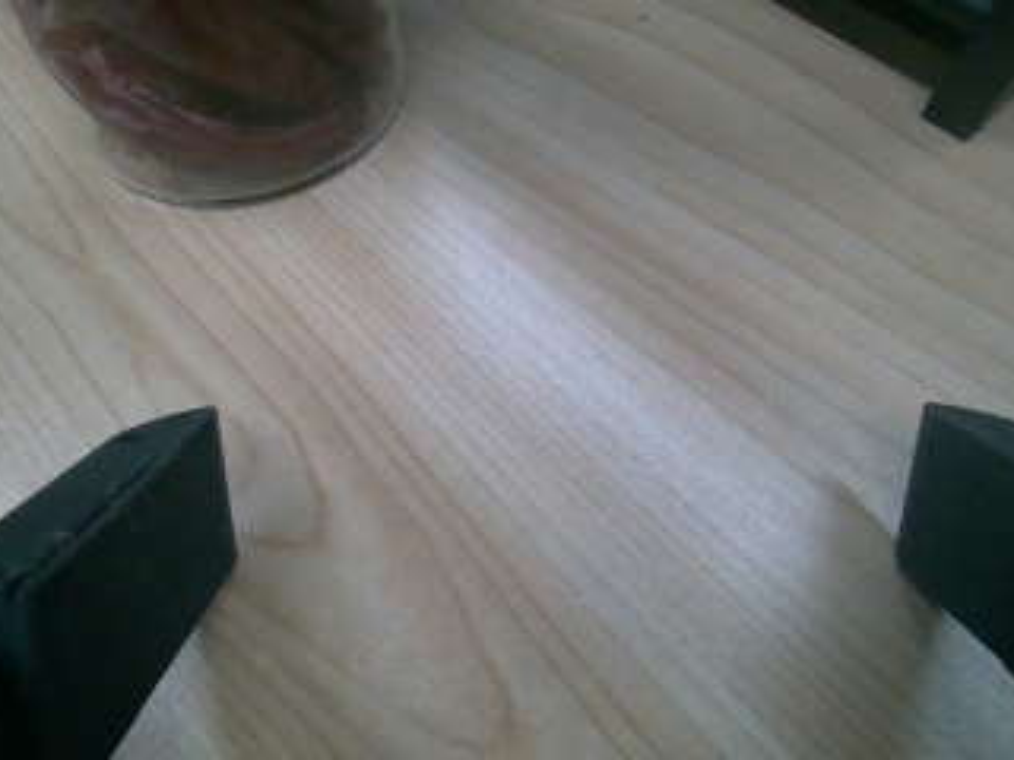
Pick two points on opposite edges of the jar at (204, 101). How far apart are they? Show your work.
Actual span ≈ 5.3 cm
Opposite edges: (80, 101), (397, 101)
Apparent span = 397 − 80 = 317 px
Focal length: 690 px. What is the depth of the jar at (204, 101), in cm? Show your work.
Distance from the camera = focal length × actual span ÷ apparent span = 690 × 5.3 ÷ 317 = 11.5 cm
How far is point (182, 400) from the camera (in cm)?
10.7
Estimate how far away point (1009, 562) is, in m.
0.068
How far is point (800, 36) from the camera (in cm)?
14.4
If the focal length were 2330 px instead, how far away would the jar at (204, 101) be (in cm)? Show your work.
Distance from the camera = focal length × actual span ÷ apparent span = 2330 × 5.3 ÷ 317 = 39.0 cm
